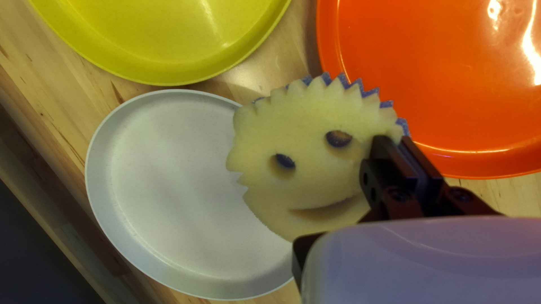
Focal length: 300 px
**Question:** Tell which is farther away: the surface at <46, 254> or the yellow smiling sponge at <307, 129>.
(A) the yellow smiling sponge at <307, 129>
(B) the surface at <46, 254>
**Answer:** B

**Question:** Tell which is farther away: the surface at <207, 32> or the surface at <129, 152>.
(A) the surface at <129, 152>
(B) the surface at <207, 32>
**Answer:** A

**Question:** Tell which is farther away: the surface at <242, 160> or the surface at <21, 92>.
(A) the surface at <242, 160>
(B) the surface at <21, 92>
**Answer:** B

**Question:** Tell which is farther away: the surface at <258, 289> or the surface at <416, 254>.
(A) the surface at <258, 289>
(B) the surface at <416, 254>
**Answer:** A

**Question:** What's the spatial distance between the surface at <242, 160> and the yellow smiling sponge at <307, 129>?
(A) 41 millimetres
(B) 24 millimetres
**Answer:** A

